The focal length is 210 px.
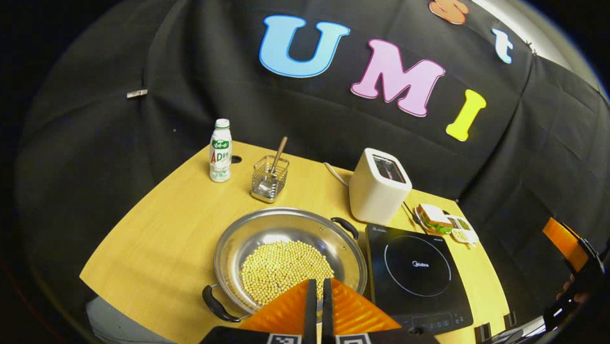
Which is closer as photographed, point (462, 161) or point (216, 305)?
point (216, 305)

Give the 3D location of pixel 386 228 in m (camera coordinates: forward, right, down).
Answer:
(0.464, 0.197, 0.156)

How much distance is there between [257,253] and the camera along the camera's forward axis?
0.382 metres

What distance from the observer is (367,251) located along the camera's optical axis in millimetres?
441

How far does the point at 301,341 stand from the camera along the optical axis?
0.058m

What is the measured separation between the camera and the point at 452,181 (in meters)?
0.954

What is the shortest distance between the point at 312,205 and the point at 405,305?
1.311ft

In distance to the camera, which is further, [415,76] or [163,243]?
[415,76]

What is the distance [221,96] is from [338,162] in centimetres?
62.7

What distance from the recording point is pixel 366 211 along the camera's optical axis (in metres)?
0.553

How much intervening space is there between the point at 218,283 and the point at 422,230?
0.597m

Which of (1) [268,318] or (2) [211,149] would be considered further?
(2) [211,149]

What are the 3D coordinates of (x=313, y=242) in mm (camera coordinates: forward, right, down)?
(421, 15, 169)

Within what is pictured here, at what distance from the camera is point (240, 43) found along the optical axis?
2.153ft

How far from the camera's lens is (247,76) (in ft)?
2.438

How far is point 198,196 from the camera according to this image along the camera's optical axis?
510 millimetres

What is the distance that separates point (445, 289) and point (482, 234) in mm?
967

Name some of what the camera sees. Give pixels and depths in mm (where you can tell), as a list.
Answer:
- wire holder (269,178)
- sandwich (435,218): 536 mm
- steel pot (288,260): 385 mm
- toaster (379,184): 502 mm
- black induction cooktop (419,276): 339 mm
- bottle (220,151): 531 mm
